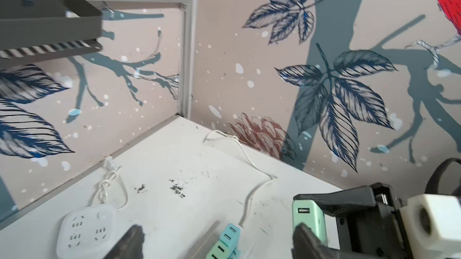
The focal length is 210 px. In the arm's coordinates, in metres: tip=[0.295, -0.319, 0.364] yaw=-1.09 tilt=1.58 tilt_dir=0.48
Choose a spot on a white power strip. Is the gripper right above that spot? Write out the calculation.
White power strip: at (88, 236)
Where the gripper would land: below the picture
Offset right in the picture ~ -0.212 m
Offset up in the picture ~ 0.203 m
Picture right, in the arm's axes = (cos(yaw), sin(yaw)) = (cos(-1.09), sin(-1.09)) = (0.462, -0.887)
Picture up, in the arm's axes = (-sin(yaw), cos(yaw)) = (0.887, 0.462)
Move = offset right * picture right + offset up * picture up = -0.212 * (0.462, -0.887) + 0.203 * (0.887, 0.462) = (0.082, 0.282) m
Goal = tip + move = (0.295, -0.319) + (0.082, 0.282) = (0.377, -0.037) m
Distance to move = sqrt(0.082**2 + 0.282**2) = 0.294 m
Lined up (within 0.02 m)? 0.294 >= 0.02, so no
